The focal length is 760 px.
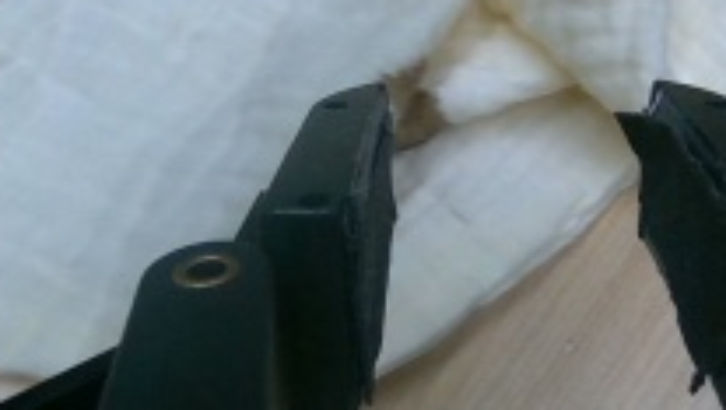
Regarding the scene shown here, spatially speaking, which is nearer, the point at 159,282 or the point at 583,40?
the point at 159,282

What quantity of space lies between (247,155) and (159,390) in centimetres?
11.0

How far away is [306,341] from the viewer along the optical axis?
0.08 metres

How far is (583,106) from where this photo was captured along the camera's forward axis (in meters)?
0.18

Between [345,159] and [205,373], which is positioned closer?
[205,373]

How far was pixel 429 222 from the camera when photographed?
16.4 centimetres

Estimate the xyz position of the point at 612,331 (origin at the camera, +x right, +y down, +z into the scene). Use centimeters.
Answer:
(5.2, 2.6, 15.5)

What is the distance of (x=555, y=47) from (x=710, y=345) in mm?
98

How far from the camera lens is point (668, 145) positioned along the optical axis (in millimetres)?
91

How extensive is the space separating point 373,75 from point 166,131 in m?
0.05

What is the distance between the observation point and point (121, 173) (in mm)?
168

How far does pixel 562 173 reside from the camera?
0.17m

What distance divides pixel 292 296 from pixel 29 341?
0.09 m

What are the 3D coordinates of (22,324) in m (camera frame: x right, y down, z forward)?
(-0.063, 0.022, 0.154)

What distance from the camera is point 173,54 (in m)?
0.18

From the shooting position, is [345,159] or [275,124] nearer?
[345,159]

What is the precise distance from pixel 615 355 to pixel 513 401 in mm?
24

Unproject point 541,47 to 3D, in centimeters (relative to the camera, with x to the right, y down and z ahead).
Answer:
(4.1, -3.6, 16.9)

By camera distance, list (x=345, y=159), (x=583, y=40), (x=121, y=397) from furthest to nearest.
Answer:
(x=583, y=40) > (x=345, y=159) > (x=121, y=397)

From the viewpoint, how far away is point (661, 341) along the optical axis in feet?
0.51

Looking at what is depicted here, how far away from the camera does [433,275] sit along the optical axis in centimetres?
15.9

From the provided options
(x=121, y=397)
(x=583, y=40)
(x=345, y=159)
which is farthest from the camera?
(x=583, y=40)

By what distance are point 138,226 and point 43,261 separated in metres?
0.02
